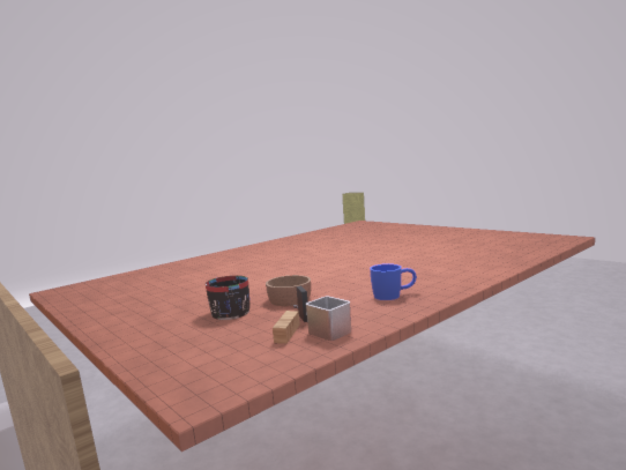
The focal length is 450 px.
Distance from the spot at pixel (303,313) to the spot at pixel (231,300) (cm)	17.5 cm
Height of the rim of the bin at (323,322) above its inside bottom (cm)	6.1 cm
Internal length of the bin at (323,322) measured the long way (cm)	6.7 cm
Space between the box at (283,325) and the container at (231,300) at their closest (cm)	13.2 cm
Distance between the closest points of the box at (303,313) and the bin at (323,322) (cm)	4.3 cm
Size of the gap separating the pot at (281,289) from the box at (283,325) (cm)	12.3 cm
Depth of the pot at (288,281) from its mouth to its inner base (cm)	4.5 cm
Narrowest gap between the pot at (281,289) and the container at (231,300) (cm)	5.0 cm
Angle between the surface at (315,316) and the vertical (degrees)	0°
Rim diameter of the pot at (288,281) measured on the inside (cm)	10.6 cm
